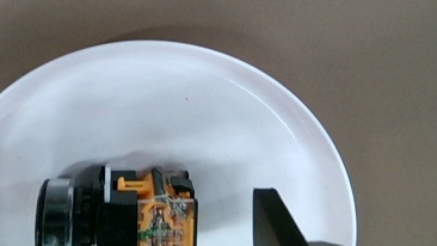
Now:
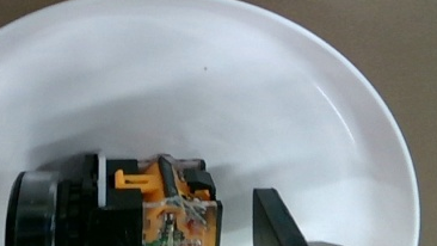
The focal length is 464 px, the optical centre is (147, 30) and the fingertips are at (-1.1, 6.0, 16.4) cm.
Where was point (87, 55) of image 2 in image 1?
[97, 89]
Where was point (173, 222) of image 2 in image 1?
[161, 215]
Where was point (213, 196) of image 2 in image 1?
[192, 196]
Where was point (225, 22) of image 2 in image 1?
[201, 63]
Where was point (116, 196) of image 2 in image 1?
[118, 195]
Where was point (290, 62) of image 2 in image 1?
[251, 94]
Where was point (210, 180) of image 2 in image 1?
[191, 185]
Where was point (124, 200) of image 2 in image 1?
[124, 198]
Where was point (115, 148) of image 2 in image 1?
[119, 161]
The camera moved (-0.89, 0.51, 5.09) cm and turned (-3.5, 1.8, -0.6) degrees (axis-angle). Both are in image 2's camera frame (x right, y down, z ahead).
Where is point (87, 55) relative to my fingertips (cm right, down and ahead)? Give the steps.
In image 1: (97, 89)
Lens distortion: small
Corrected for the turn = (97, 89) rotated by (3.5, -1.8, 0.6) degrees = (82, 60)
Shift in x = 82 - 87 = -5 px, too small to triangulate
Estimated depth ~ 15.4 cm
Right of the camera = (x - centre x) * depth / focal length = (87 - 147) * 15.4 / 464 = -2.0 cm
Down from the camera = (y - centre y) * depth / focal length = (55 - 30) * 15.4 / 464 = 0.8 cm
From the fingertips = (right, down, depth) - fingertips = (-2.0, 0.8, 15.4) - (-1.1, 6.0, 16.4) = (-0.9, -5.2, -1.0) cm
Would closing now pinch that exact spot? no
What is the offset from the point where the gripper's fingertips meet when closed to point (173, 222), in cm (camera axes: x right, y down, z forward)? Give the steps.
In image 1: (161, 215)
Lens distortion: small
Corrected for the turn = (161, 215) rotated by (3.5, -1.8, 0.6) degrees = (145, 183)
Shift in y = 183 - 222 = -39 px
Pixels from centre = 183 - 30 = 153 px
Depth = (focal length * move down - pixels from centre * move ahead) / shift = (464 * 0.51 - 153 * 5.09) / (-39) = (236.64 - 778.77) / (-39) = -542.13 / (-39) = 13.9 cm
Right of the camera = (x - centre x) * depth / focal length = (173 - 147) * 13.9 / 464 = 0.8 cm
Down from the camera = (y - centre y) * depth / focal length = (222 - 30) * 13.9 / 464 = 5.8 cm
From the fingertips = (right, down, depth) - fingertips = (0.8, 5.8, 13.9) - (-1.1, 6.0, 16.4) = (1.9, -0.2, -2.5) cm
Would closing now pinch that exact spot? yes
